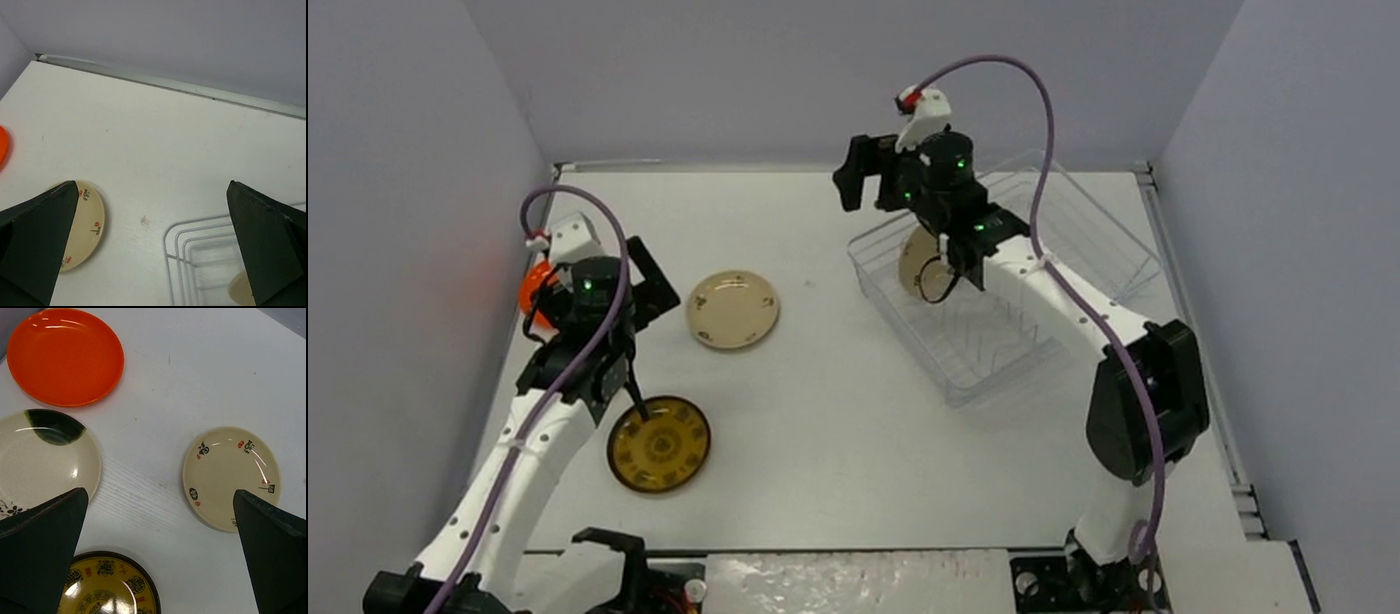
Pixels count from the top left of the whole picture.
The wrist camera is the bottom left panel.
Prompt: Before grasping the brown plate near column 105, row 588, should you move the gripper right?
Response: No.

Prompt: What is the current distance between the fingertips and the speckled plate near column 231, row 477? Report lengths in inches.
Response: 9.4 inches.

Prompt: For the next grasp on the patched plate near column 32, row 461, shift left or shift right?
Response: Left.

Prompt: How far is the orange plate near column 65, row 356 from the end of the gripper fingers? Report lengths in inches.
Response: 11.8 inches.

